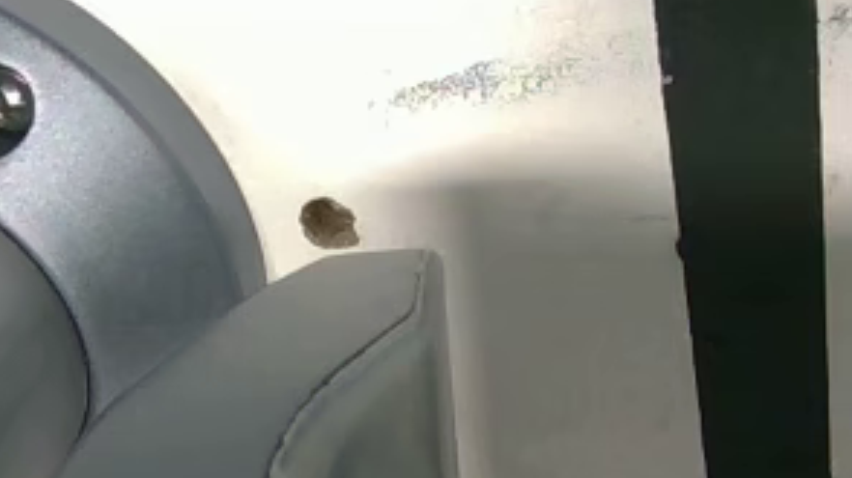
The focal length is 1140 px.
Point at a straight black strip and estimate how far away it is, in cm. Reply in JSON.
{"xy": [743, 105], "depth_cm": 15.1}
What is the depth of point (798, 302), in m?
0.168
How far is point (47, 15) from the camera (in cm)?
15.6
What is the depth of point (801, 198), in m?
0.158
